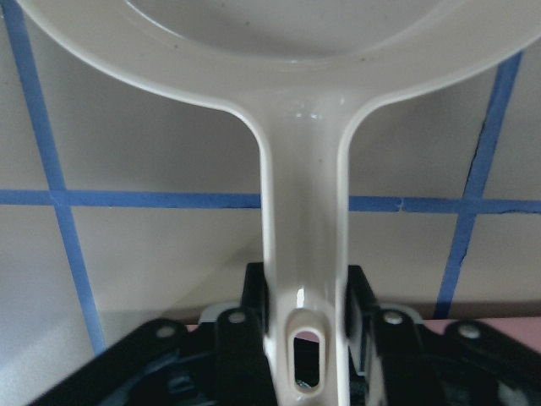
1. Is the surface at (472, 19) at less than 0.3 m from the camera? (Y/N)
Y
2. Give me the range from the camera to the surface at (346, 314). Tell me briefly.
0.140 m from the camera.
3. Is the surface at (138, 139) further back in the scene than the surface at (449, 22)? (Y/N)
Y
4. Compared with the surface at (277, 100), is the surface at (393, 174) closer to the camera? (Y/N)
N
